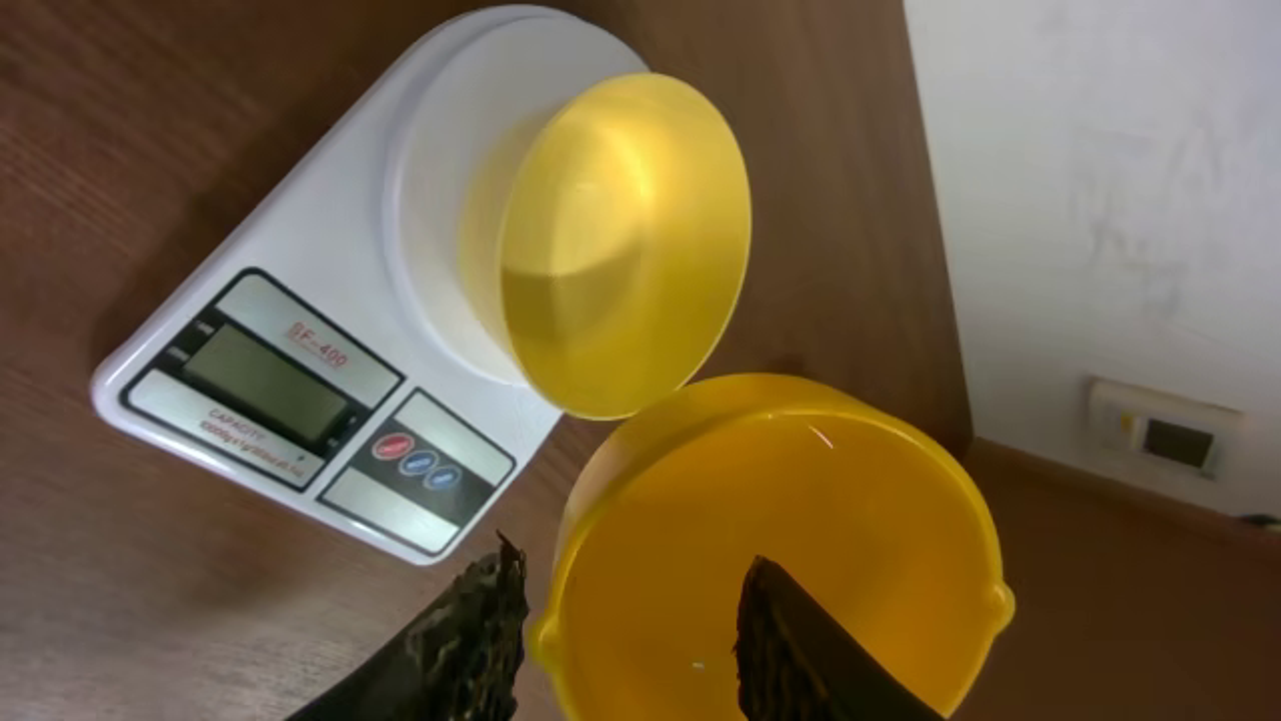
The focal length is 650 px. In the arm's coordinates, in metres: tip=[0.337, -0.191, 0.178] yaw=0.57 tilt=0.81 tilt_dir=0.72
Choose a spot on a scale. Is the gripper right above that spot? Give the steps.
Scale: pixel (313, 373)
Going straight down, the gripper lands at: (253, 338)
Offset right in the image ≈ 0.016 m
Offset up in the image ≈ -0.016 m
Image right, in the arm's axes = (cos(yaw), sin(yaw)) = (cos(0.57), sin(0.57)) = (0.842, 0.540)
Image up, in the arm's axes = (-sin(yaw), cos(yaw)) = (-0.540, 0.842)
Move = offset right × image right + offset up × image up = 0.016 × (0.842, 0.540) + (-0.016) × (-0.540, 0.842) = (0.022, -0.005) m
Target = tip + move = (0.337, -0.191) + (0.022, -0.005) = (0.359, -0.196) m
Distance to move = √(0.022² + (-0.005)²) = 0.023 m
Lined up (within 0.02 m)? 0.023 ≥ 0.02, so no
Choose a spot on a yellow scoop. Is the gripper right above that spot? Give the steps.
Yellow scoop: pixel (607, 229)
Going straight down, the gripper lands at: (253, 338)
Offset right in the image ≈ 0.131 m
Offset up in the image ≈ 0.024 m
Image right, in the arm's axes = (cos(yaw), sin(yaw)) = (cos(0.57), sin(0.57)) = (0.842, 0.540)
Image up, in the arm's axes = (-sin(yaw), cos(yaw)) = (-0.540, 0.842)
Move = offset right × image right + offset up × image up = 0.131 × (0.842, 0.540) + 0.024 × (-0.540, 0.842) = (0.097, 0.091) m
Target = tip + move = (0.337, -0.191) + (0.097, 0.091) = (0.434, -0.100) m
Distance to move = √(0.097² + 0.091²) = 0.133 m
Lined up (within 0.02 m)? 0.133 ≥ 0.02, so no
